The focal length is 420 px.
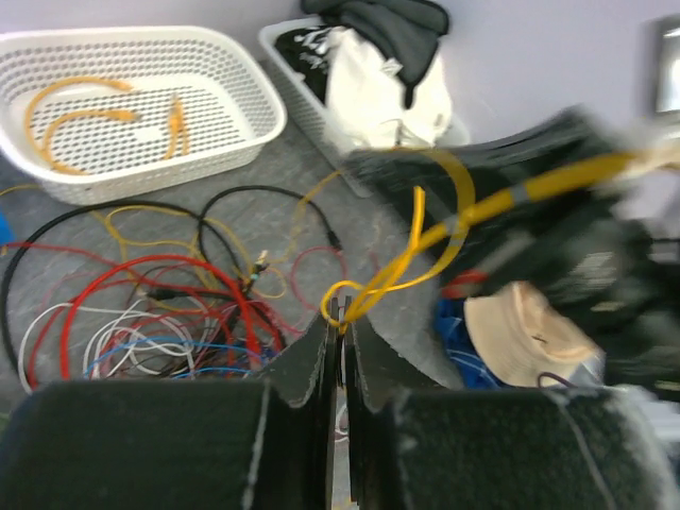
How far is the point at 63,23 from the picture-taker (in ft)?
1.772

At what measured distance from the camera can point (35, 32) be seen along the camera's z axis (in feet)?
1.715

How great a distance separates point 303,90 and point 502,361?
0.503m

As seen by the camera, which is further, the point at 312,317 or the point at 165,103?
the point at 165,103

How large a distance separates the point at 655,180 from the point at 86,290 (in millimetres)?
765

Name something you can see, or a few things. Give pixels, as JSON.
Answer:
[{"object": "yellow wire", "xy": [580, 177]}]

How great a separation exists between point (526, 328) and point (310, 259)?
32.3cm

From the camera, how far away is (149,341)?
478mm

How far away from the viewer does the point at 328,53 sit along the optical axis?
2.212 feet

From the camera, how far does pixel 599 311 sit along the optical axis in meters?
0.202

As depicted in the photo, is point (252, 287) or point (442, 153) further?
point (252, 287)

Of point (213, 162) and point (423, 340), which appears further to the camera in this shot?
point (423, 340)

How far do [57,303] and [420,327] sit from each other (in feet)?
1.567

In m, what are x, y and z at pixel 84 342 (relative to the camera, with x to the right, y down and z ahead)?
(-0.289, 0.095, 0.457)

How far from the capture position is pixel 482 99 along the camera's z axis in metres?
0.717

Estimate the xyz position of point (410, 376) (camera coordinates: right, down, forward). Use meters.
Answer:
(0.013, 0.024, 0.082)

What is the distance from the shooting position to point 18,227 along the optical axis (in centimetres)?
48.6

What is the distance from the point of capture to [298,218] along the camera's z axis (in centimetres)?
65.0
